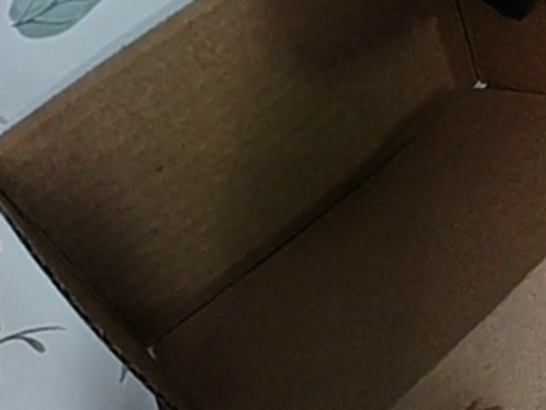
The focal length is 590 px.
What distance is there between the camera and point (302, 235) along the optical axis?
0.13 meters

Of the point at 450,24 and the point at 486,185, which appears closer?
the point at 486,185

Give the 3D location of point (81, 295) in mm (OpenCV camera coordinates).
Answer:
(-37, 18, 110)

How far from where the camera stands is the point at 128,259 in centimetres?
11.8

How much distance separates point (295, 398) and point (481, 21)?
0.295 feet

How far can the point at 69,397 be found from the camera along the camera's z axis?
0.13 meters

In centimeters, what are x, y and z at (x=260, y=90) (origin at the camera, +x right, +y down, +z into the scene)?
(-0.2, -2.3, 11.9)

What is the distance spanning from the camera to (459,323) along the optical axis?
8.8 cm

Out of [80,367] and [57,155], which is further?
[80,367]

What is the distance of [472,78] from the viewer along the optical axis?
0.444ft

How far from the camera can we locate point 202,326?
12.2 centimetres

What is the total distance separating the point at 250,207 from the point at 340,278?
0.03 m

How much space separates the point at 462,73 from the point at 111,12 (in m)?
0.08

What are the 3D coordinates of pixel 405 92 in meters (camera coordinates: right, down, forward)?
(0.030, -0.026, 0.130)

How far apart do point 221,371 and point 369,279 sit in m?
0.03

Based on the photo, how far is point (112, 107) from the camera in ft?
0.36

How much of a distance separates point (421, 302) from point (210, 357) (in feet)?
0.14

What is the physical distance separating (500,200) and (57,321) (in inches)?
3.78

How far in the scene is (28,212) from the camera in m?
0.11

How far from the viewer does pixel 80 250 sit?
0.376 feet

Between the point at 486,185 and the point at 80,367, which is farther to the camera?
the point at 80,367
